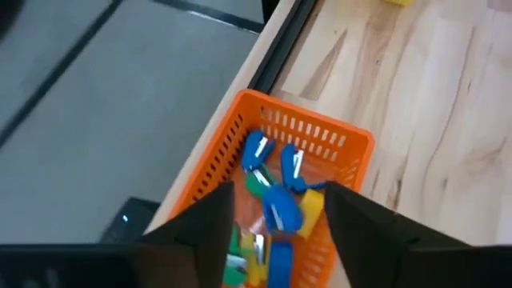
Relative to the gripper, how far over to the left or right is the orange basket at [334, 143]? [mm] Right: 53 mm.
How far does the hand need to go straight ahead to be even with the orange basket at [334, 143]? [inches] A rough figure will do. About 4 in.
